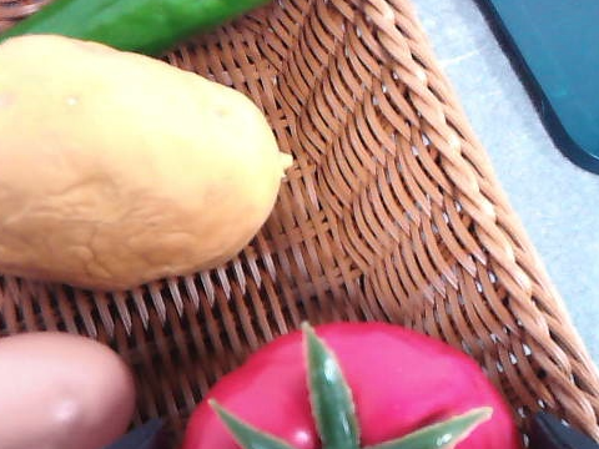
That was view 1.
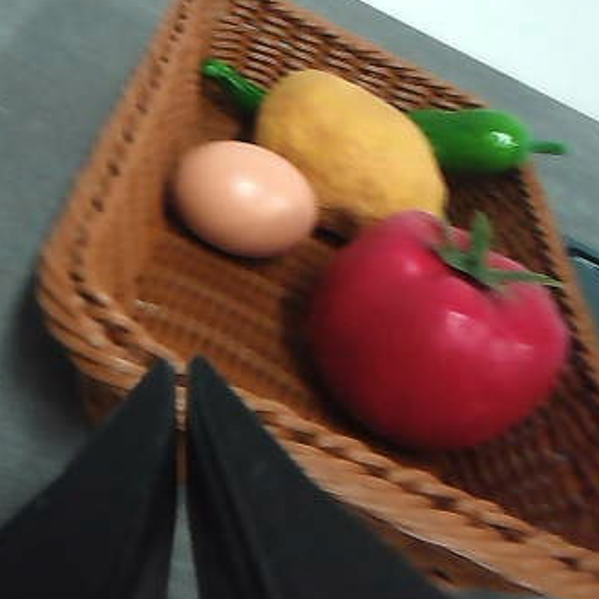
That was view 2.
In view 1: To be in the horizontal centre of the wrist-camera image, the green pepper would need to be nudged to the right.
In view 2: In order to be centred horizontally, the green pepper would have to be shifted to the left.
